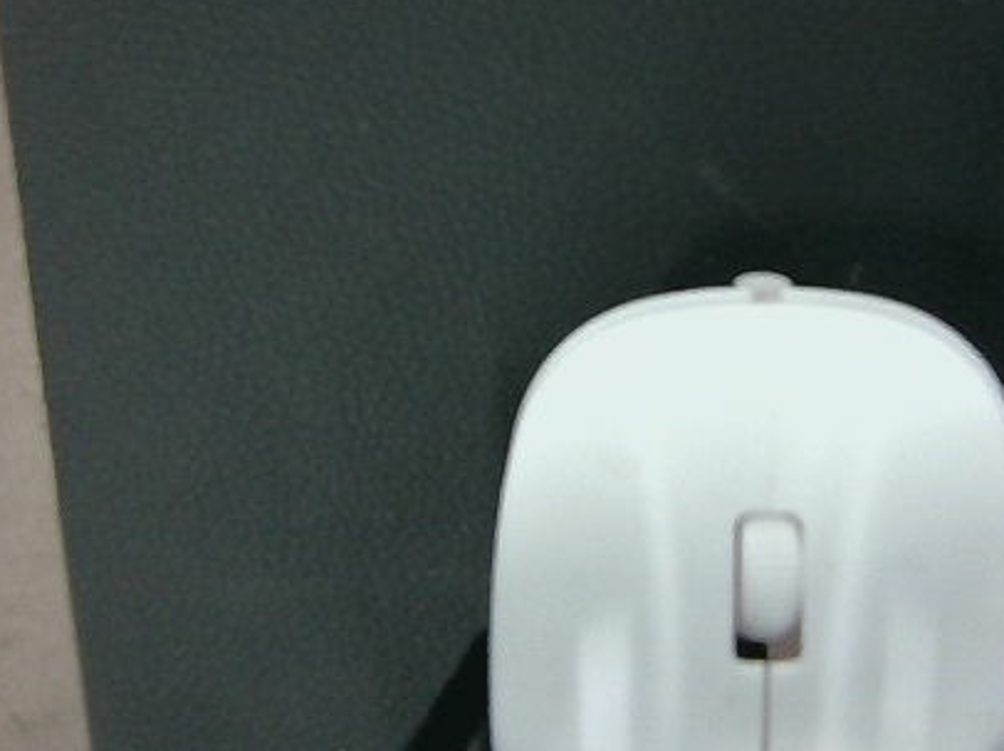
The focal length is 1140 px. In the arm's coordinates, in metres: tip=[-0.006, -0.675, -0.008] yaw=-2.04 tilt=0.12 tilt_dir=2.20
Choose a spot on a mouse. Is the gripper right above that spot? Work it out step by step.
Mouse: pixel (762, 557)
Going straight down, the gripper lands at: (737, 683)
Gap right in the picture ~ 0.002 m
Gap up in the picture ~ 0.036 m
Picture right, in the arm's axes = (cos(yaw), sin(yaw)) = (cos(-2.04), sin(-2.04)) = (-0.452, -0.892)
Picture up, in the arm's axes = (-sin(yaw), cos(yaw)) = (0.892, -0.452)
Move = gap right * picture right + gap up * picture up = 0.002 * (-0.452, -0.892) + 0.036 * (0.892, -0.452) = (0.031, -0.018) m
Target = tip + move = (-0.006, -0.675) + (0.031, -0.018) = (0.025, -0.693) m
Distance to move = sqrt(0.031**2 + (-0.018)**2) = 0.036 m
Lined up (within 0.02 m)? 0.036 >= 0.02, so no
